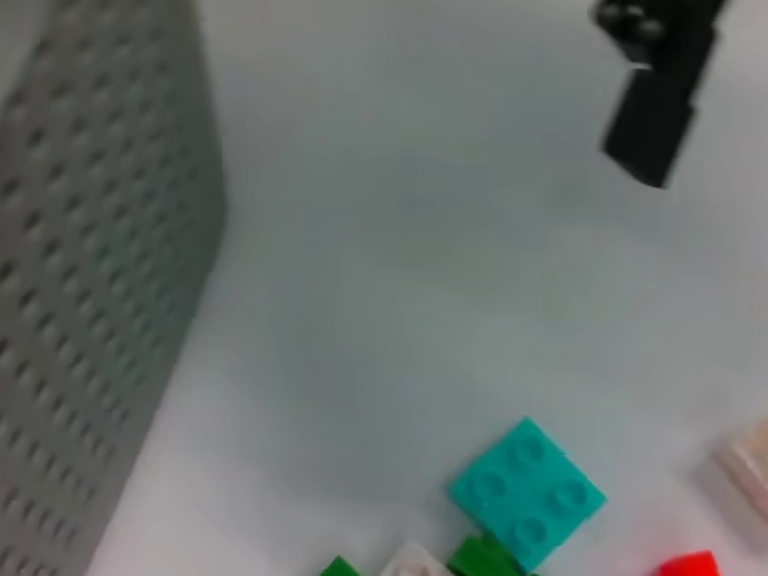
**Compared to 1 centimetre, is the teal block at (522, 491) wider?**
yes

